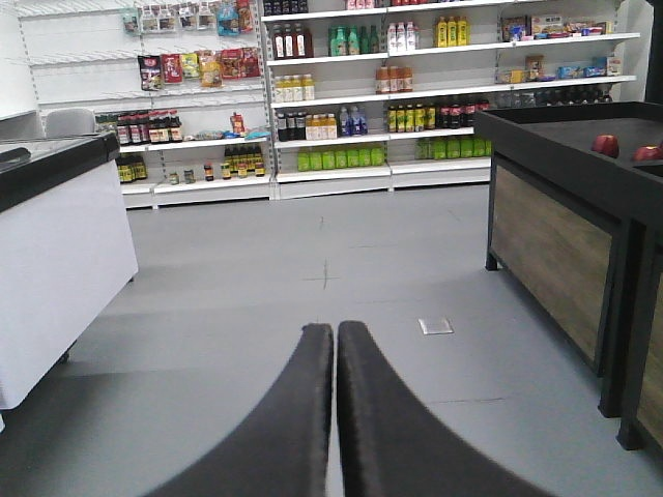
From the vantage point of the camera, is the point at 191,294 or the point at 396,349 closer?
the point at 396,349

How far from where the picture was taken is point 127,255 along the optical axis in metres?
1.841

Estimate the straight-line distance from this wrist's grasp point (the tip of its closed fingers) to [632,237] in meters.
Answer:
1.338

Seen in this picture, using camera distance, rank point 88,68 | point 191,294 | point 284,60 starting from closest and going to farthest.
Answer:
point 191,294, point 284,60, point 88,68

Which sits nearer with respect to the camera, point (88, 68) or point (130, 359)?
point (130, 359)

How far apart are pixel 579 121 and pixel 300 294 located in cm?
145.2

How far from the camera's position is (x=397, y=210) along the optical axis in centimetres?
350.3

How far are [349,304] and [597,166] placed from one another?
1246 millimetres

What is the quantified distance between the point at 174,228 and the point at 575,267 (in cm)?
263.3

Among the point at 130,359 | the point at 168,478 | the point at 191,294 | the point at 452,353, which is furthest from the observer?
the point at 191,294

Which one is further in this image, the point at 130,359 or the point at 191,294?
the point at 191,294

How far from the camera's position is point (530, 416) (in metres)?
1.504

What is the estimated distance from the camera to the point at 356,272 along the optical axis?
2.569 m

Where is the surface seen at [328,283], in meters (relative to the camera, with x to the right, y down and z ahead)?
(-0.005, 0.245, 2.474)

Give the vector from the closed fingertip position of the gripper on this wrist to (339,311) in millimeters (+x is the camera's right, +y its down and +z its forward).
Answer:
(40, 308, 2074)

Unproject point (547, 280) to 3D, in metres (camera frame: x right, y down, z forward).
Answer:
(0.763, 0.167, 1.806)

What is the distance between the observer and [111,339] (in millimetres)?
2116

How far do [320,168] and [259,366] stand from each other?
97.78 inches

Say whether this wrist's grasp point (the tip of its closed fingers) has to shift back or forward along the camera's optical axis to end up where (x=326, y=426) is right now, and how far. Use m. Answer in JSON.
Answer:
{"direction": "back", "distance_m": 0.041}

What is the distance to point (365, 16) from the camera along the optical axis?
3891 mm

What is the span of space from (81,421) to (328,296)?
1.098m

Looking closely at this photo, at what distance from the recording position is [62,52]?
3993 millimetres

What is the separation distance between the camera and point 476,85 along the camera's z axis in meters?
4.124

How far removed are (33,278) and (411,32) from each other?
323.9 centimetres

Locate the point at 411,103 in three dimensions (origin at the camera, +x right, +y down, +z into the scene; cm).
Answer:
(65.2, -103.3, 407.9)

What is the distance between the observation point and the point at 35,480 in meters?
1.406

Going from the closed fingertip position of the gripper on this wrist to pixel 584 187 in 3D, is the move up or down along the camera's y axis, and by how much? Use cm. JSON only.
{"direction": "up", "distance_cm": 14.5}
